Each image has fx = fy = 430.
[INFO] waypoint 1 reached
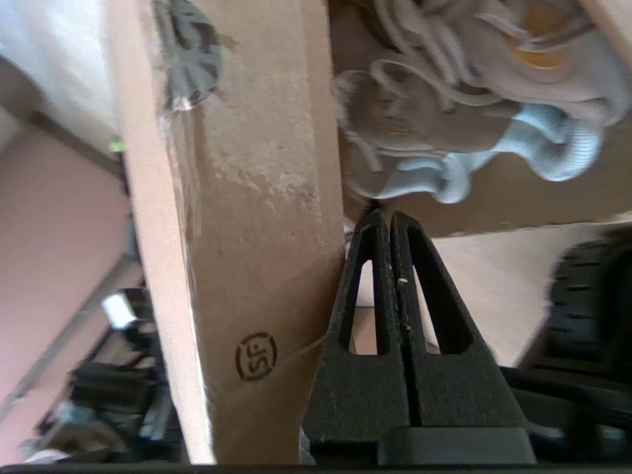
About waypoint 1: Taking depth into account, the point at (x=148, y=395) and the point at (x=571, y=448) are 40 centimetres apart.
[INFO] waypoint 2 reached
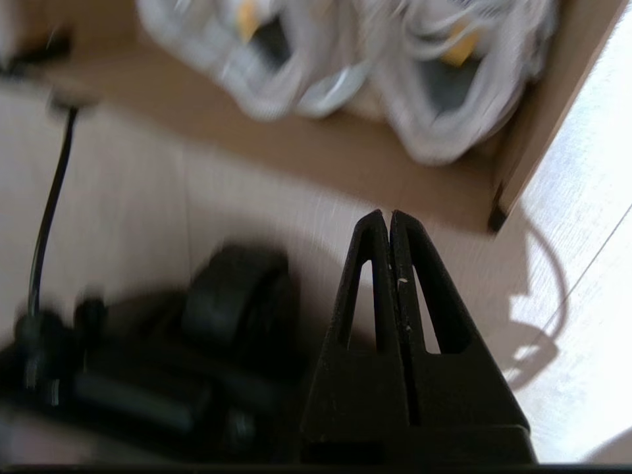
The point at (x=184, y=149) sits 48 centimetres from the camera.
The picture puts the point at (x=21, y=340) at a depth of 32 centimetres.
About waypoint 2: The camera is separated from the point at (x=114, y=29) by 35 centimetres.
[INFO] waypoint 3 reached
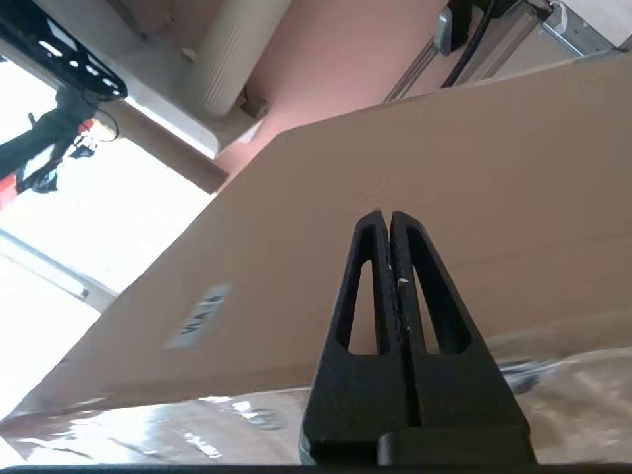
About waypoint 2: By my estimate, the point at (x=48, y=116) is 51 centimetres from the camera.
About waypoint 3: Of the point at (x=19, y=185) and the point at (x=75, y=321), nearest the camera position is the point at (x=19, y=185).
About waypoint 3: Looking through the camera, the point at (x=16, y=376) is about 193 centimetres away.
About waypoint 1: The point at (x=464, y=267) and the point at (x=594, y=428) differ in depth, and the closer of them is the point at (x=594, y=428).
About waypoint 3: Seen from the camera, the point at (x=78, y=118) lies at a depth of 95 centimetres.
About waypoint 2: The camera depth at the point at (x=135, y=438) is 28 centimetres.
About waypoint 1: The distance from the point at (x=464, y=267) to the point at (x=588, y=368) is 38 centimetres.
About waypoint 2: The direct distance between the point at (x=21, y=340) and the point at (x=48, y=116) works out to 30 centimetres.
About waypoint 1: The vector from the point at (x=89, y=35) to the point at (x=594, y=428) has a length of 89 centimetres.
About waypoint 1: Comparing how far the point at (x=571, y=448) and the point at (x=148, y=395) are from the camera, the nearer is the point at (x=571, y=448).
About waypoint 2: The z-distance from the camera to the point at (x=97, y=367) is 31 centimetres.
